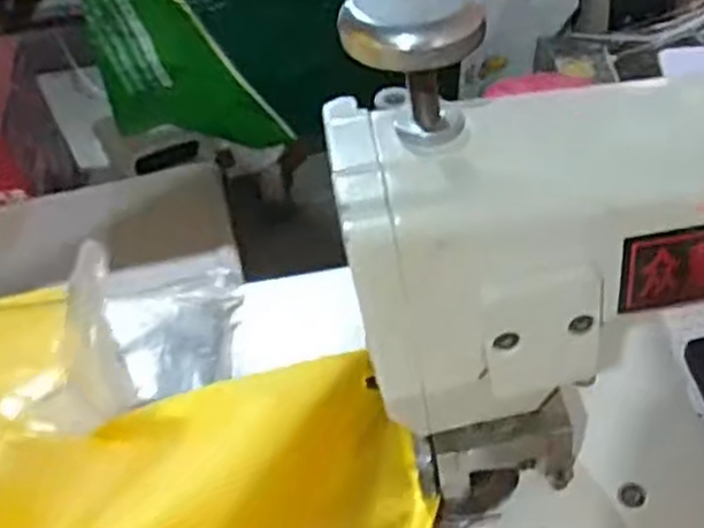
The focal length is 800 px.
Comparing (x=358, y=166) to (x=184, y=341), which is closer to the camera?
(x=358, y=166)

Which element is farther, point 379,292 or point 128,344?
point 128,344

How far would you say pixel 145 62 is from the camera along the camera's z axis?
180.9 cm

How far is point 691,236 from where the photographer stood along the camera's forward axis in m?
0.32

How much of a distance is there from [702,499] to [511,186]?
261 mm

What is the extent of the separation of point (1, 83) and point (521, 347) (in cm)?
176.4

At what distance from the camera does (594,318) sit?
1.078ft

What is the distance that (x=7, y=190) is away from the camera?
1.86 meters

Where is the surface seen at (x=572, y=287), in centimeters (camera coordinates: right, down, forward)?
(8.9, 0.9, 31.5)

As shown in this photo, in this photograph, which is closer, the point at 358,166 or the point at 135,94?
the point at 358,166

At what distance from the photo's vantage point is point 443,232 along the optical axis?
30.4 cm

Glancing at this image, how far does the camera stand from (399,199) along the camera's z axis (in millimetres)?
308

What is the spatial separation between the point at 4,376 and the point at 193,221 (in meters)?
1.23

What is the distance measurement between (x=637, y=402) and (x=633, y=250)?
0.722ft

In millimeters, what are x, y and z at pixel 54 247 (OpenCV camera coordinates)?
(-592, -25, 1912)

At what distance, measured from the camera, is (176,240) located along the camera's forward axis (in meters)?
1.92

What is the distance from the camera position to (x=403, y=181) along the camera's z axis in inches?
12.33

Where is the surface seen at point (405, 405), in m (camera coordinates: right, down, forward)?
(0.025, 0.065, 0.369)

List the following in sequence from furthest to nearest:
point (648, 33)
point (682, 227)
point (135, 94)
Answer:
point (135, 94)
point (648, 33)
point (682, 227)

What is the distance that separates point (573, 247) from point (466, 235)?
4.3 cm

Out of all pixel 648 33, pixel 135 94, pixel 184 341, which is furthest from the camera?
pixel 135 94

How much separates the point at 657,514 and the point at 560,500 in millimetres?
59

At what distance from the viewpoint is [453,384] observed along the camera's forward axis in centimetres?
36.2
